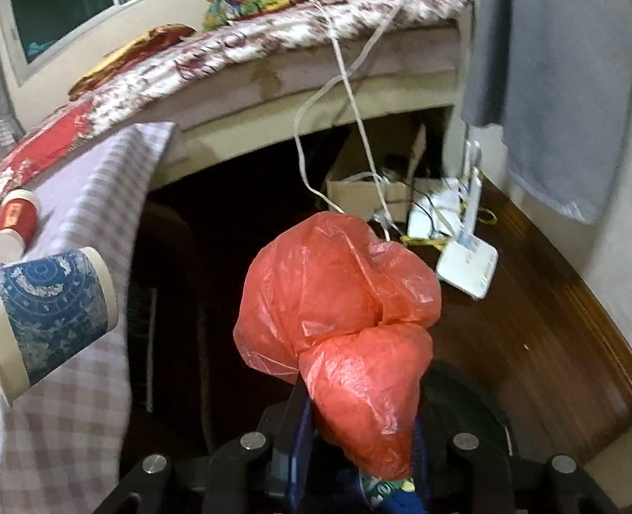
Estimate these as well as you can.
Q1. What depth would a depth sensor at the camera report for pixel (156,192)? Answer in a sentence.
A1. Pixel (156,192) appears at a camera distance of 68.9 cm.

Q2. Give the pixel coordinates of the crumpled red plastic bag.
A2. (342,320)

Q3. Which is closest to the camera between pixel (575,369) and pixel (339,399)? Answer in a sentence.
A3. Of the two, pixel (575,369) and pixel (339,399), the one nearest the camera is pixel (339,399).

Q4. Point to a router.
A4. (466,265)

